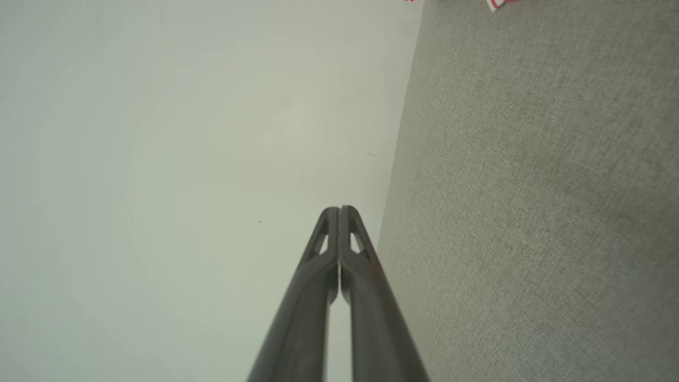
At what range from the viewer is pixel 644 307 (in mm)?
111

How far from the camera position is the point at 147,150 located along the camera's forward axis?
564 millimetres

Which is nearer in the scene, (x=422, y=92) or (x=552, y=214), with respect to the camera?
(x=552, y=214)

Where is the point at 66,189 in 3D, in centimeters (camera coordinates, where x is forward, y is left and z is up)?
(57.5, 52.7, 0.4)

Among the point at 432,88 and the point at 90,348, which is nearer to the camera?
the point at 432,88

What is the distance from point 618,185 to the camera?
126 mm

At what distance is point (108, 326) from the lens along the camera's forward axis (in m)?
0.679

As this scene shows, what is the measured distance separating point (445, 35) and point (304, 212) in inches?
18.08

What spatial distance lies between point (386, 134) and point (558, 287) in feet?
1.678

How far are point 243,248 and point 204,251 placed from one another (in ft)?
0.261

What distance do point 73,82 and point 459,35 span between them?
0.607 metres

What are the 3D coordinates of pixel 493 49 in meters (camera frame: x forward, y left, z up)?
(0.221, -0.115, 0.106)

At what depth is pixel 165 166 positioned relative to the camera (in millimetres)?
578

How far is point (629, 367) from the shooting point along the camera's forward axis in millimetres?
113

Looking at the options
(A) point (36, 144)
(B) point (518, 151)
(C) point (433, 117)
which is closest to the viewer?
(B) point (518, 151)

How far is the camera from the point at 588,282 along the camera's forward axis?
13.5 cm

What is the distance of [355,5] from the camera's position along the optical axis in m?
0.546

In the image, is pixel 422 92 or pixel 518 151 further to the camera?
pixel 422 92

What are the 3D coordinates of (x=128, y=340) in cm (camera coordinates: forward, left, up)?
(69.3, 50.4, -35.8)

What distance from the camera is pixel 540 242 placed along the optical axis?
0.163 m

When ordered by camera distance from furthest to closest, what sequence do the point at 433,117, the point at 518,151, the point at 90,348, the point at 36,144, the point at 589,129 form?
the point at 90,348 > the point at 36,144 > the point at 433,117 > the point at 518,151 > the point at 589,129

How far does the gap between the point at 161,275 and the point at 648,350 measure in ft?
2.459

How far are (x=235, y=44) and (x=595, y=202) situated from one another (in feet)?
1.934
